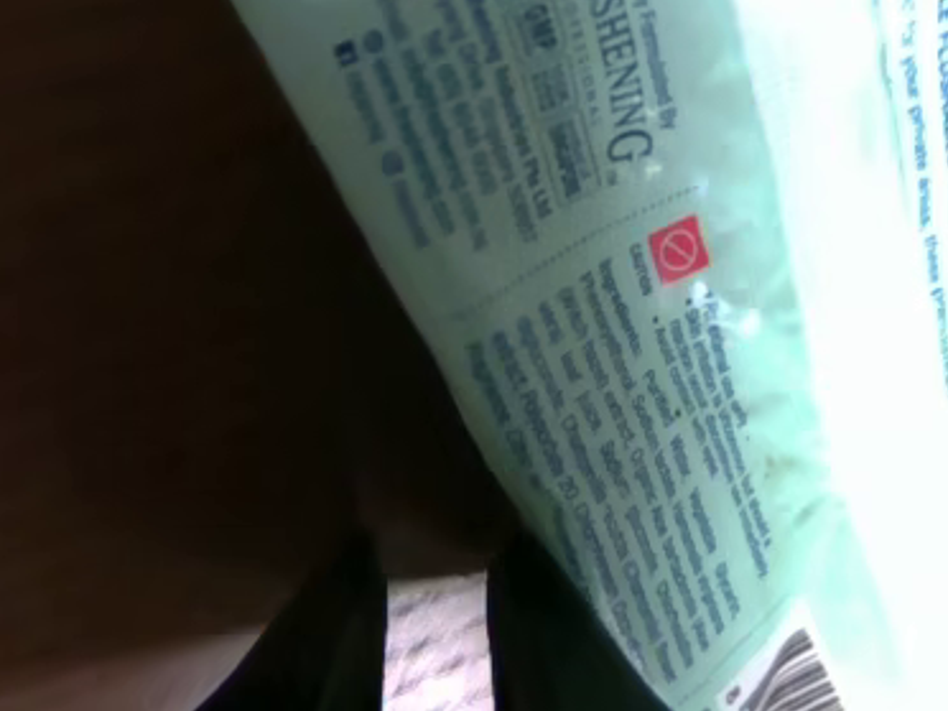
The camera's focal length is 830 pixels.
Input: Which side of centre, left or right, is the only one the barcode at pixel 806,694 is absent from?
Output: left
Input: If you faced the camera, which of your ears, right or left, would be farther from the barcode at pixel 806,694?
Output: right
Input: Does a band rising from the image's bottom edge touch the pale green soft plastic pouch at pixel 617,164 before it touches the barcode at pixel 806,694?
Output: no
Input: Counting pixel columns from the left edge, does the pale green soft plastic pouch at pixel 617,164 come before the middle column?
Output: no
